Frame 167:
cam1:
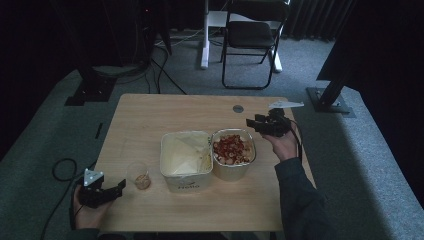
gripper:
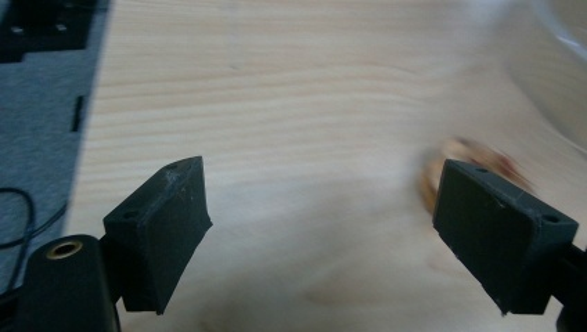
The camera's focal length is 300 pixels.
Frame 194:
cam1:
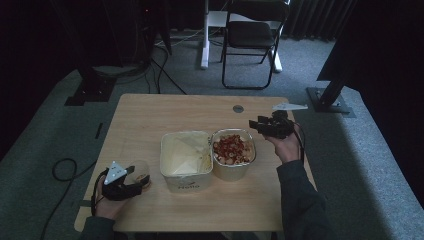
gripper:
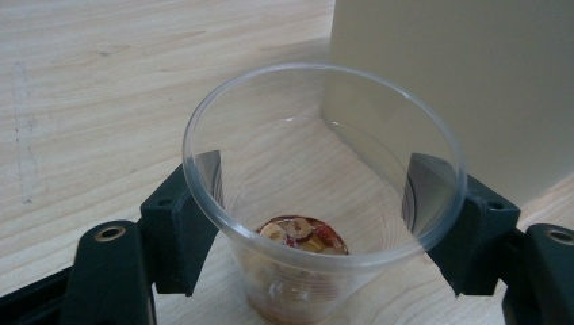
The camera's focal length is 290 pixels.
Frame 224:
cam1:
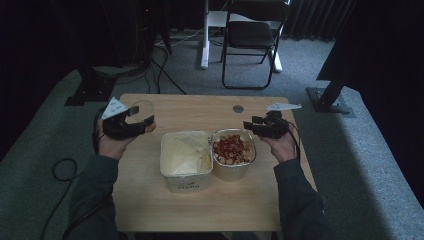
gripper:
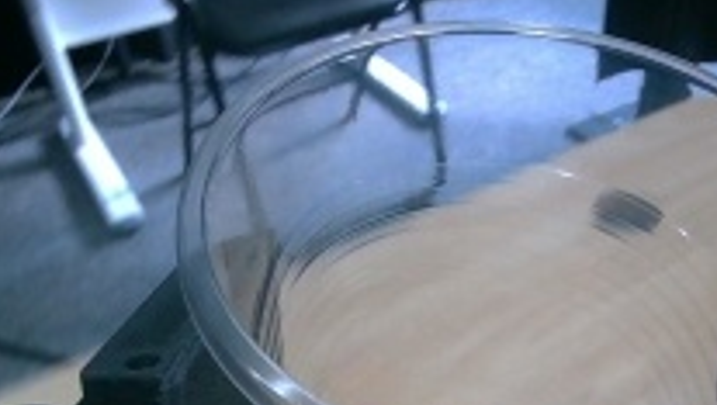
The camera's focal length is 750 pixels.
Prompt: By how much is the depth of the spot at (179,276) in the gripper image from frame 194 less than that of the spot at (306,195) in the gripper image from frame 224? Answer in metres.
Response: 0.040 m

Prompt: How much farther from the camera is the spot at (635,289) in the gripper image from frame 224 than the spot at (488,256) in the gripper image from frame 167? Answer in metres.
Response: 0.063 m

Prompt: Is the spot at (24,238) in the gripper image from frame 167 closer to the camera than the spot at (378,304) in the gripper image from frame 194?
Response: No

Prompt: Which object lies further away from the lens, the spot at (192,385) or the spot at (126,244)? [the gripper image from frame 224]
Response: The spot at (126,244)

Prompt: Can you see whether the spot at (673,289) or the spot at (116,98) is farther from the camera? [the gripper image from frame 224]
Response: The spot at (116,98)

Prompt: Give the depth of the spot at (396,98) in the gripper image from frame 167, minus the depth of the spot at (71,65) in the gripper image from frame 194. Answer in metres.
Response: -0.057 m

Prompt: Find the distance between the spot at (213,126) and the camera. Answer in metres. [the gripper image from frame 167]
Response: 0.168 m

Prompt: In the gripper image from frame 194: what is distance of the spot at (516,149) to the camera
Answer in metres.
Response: 0.134 m

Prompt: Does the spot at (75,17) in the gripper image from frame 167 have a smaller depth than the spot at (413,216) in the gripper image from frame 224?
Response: No

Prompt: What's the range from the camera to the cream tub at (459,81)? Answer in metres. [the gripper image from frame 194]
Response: 0.140 m

